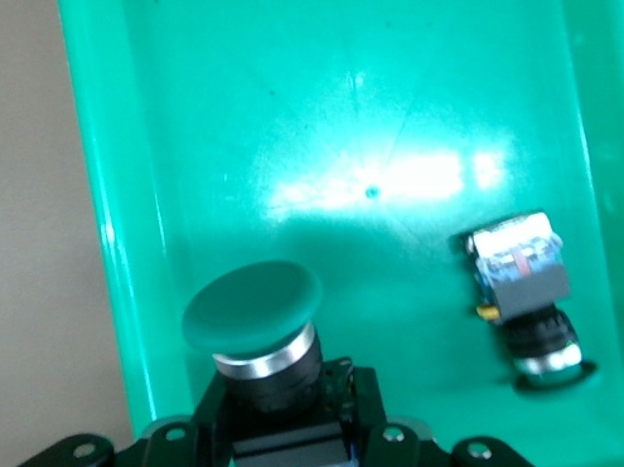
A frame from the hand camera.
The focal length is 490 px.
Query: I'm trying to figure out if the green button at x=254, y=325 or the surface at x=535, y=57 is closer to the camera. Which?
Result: the green button at x=254, y=325
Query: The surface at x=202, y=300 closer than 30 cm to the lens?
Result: yes
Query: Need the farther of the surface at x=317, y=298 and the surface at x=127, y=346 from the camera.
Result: the surface at x=127, y=346
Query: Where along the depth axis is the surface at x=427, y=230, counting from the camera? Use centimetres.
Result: 23.6 cm
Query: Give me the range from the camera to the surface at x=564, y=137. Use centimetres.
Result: 22.8 cm
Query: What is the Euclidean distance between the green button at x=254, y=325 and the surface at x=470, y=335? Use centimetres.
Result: 14.6 cm
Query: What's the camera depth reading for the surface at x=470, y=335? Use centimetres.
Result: 23.6 cm
